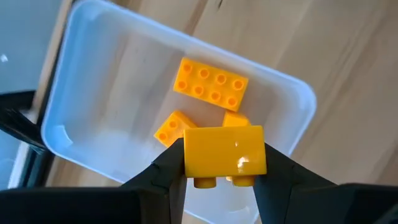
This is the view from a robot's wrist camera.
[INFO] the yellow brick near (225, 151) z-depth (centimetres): 7.9
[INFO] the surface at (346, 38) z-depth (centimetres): 18.6
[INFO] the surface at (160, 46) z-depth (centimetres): 20.5
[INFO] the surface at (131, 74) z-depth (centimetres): 21.3
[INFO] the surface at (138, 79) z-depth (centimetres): 21.3
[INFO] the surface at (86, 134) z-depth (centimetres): 23.1
